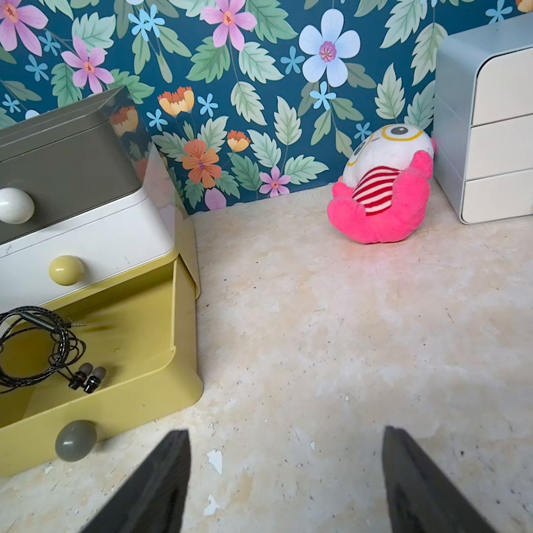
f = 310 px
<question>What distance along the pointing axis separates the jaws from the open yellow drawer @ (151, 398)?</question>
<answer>Approximately 131 millimeters.</answer>
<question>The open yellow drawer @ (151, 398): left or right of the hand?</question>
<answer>Going by the photo, left.</answer>
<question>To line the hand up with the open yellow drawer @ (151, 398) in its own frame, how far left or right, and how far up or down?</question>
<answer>The gripper should go 111 millimeters left and 126 millimeters down.</answer>
